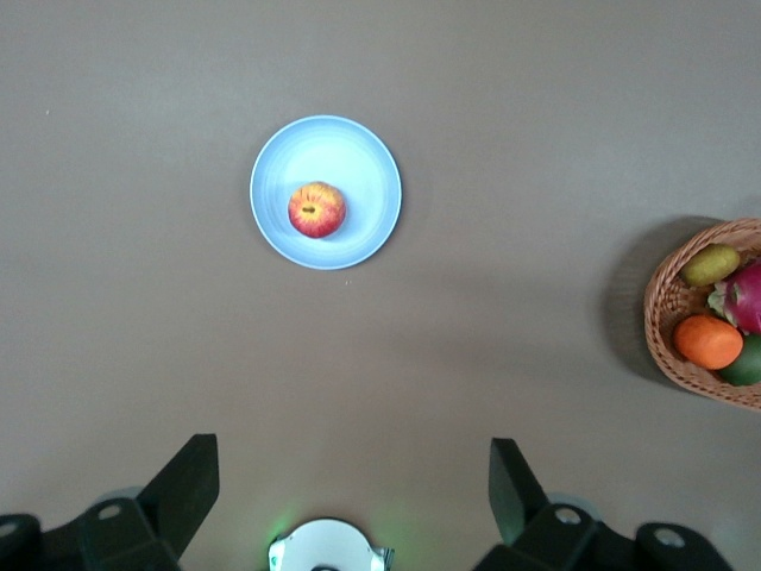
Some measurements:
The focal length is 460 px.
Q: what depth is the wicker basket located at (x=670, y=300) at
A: The camera is separated from the wicker basket located at (x=670, y=300) by 64.6 centimeters.
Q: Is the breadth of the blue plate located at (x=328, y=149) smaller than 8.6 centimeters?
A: No.
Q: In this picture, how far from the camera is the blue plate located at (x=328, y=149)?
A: The blue plate located at (x=328, y=149) lies at roughly 61.0 centimeters from the camera.
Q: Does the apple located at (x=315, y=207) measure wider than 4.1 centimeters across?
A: Yes.
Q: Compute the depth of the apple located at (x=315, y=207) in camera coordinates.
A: Looking through the camera, the apple located at (x=315, y=207) is about 57.2 centimeters away.
